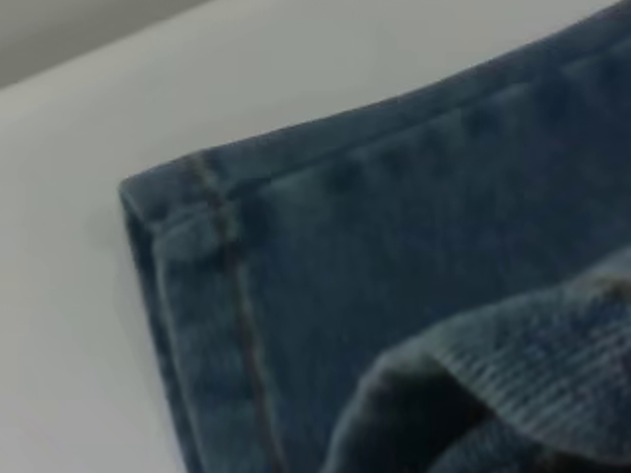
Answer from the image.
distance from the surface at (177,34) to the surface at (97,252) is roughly 6.7 cm
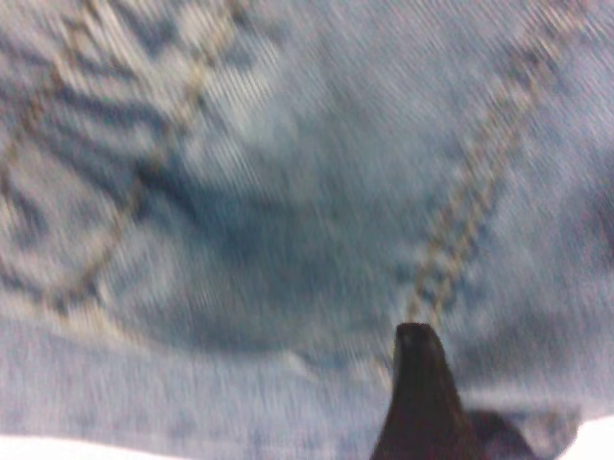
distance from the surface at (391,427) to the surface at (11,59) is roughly 16.9 cm
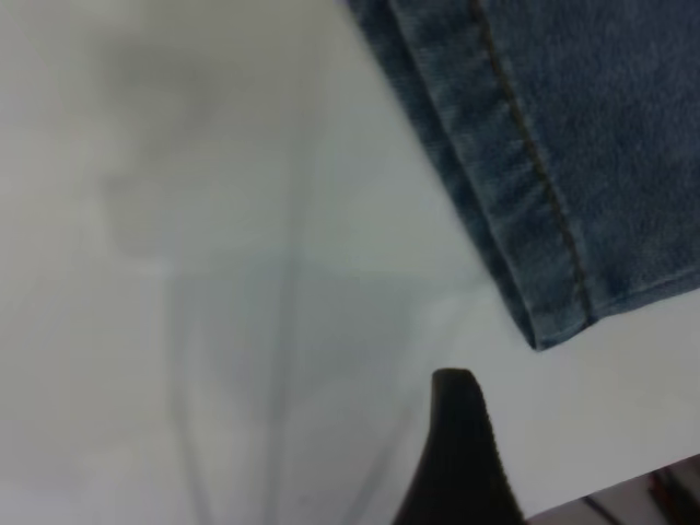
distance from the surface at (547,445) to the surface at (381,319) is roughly 9.6 cm
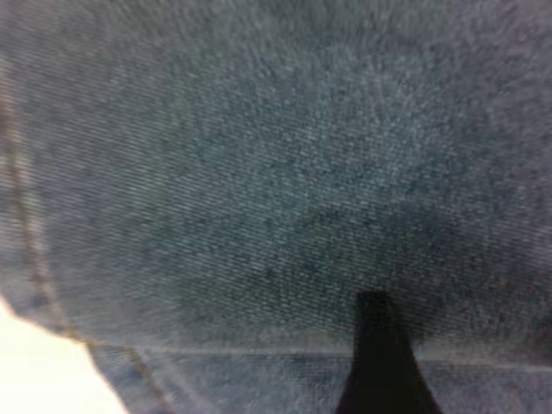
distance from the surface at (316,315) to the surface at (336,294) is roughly 0.8 cm
